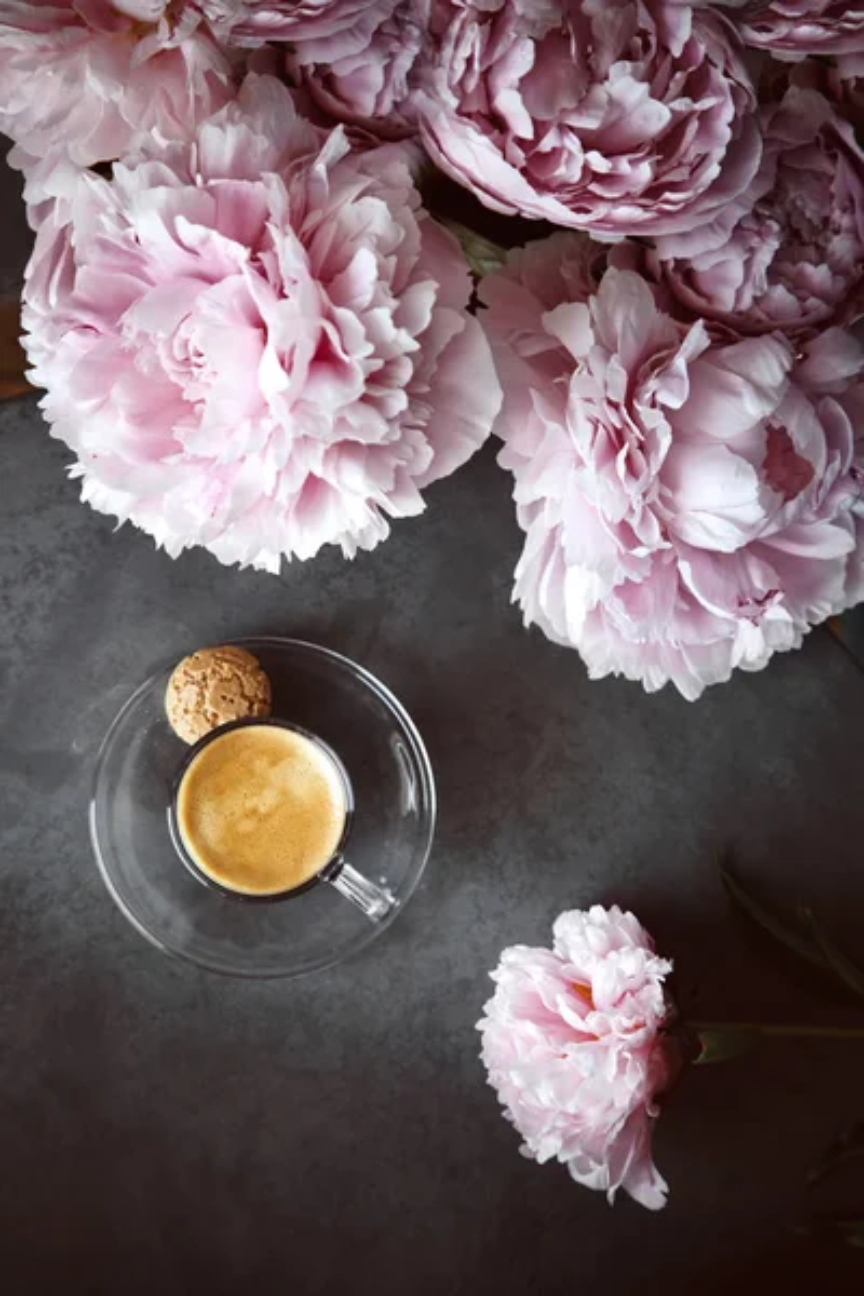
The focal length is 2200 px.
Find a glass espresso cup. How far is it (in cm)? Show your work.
Location: (268, 817)
Edge pixels: (189, 752), (389, 912)
Size in pixels = sqrt((389 - 189)**2 + (912 - 752)**2) = 256 px
Physical size ~ 9.7 cm
Distance = focal length * physical size / size in pixels = 2200 * 9.7 / 256 = 83.4 cm
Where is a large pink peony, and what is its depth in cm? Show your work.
Location: (258, 340)
Edge pixels: (76, 206), (443, 474)
Size in pixels = sqrt((443 - 76)**2 + (474 - 206)**2) = 454 px
Physical size ~ 12.2 cm
Distance = focal length * physical size / size in pixels = 2200 * 12.2 / 454 = 59.1 cm
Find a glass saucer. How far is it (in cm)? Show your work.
Location: (303, 914)
Edge pixels: (113, 893), (424, 750)
Size in pixels = sqrt((424 - 113)**2 + (893 - 750)**2) = 342 px
Physical size ~ 13.1 cm
Distance = focal length * physical size / size in pixels = 2200 * 13.1 / 342 = 84.3 cm
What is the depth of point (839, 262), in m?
0.607
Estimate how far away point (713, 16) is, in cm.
56.8
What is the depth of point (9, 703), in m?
0.827
